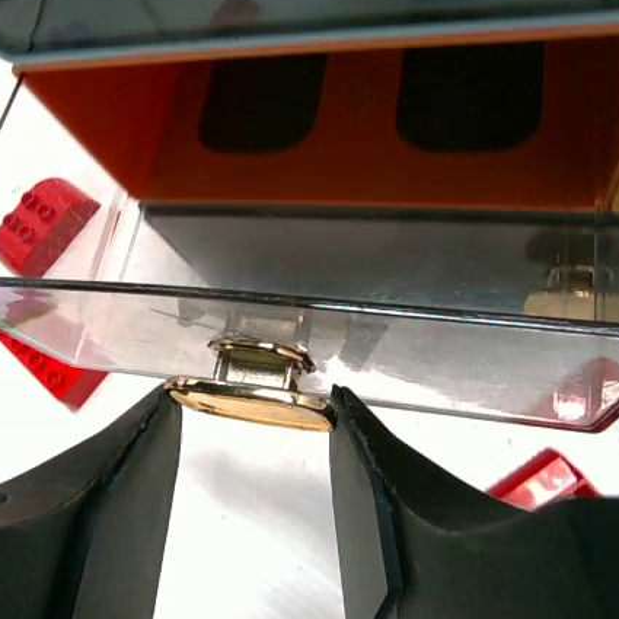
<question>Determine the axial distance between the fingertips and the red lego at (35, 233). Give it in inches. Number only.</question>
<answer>1.8</answer>
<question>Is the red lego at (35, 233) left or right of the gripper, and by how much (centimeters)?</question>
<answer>left by 6.5</answer>
